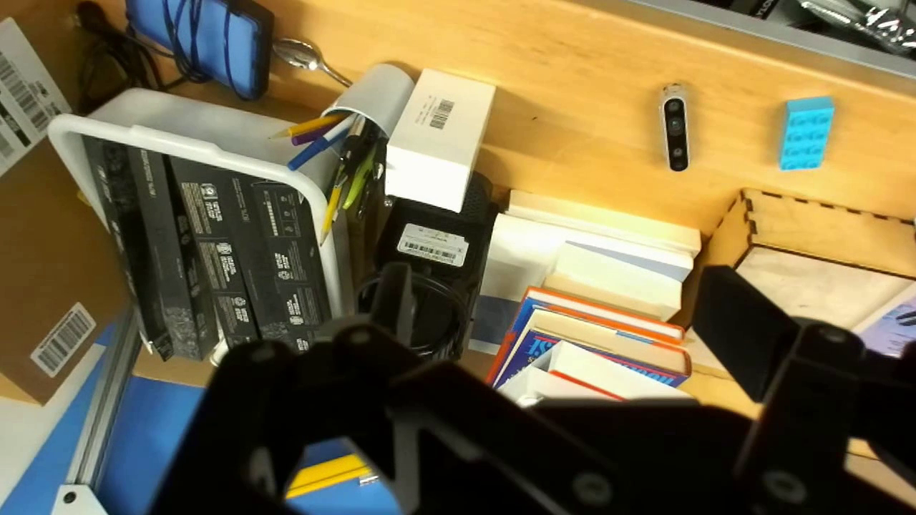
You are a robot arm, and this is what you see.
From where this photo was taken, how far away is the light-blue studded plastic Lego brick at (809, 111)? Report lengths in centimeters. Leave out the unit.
46.0
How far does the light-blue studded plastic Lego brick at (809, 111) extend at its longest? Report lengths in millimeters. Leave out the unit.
67
